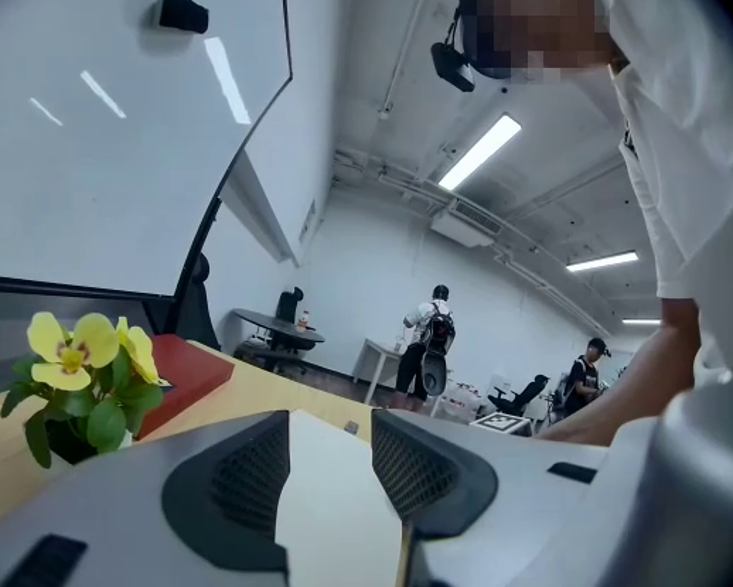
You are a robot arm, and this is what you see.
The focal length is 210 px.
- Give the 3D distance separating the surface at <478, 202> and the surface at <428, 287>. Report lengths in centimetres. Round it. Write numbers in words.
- one hundred sixty-six centimetres
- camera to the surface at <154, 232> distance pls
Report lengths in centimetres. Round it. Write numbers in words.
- thirty-two centimetres
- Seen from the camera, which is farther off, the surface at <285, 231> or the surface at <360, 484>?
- the surface at <285, 231>
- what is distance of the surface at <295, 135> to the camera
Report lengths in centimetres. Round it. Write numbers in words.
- one hundred twenty centimetres
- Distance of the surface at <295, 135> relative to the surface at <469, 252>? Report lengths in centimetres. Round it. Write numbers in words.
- three hundred sixty-four centimetres
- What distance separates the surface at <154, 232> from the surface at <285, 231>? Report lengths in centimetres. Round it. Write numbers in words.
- one hundred fifty-four centimetres
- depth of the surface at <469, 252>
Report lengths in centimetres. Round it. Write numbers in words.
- three hundred ninety-three centimetres
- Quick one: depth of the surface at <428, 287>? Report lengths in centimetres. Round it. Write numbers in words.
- three hundred sixty-seven centimetres
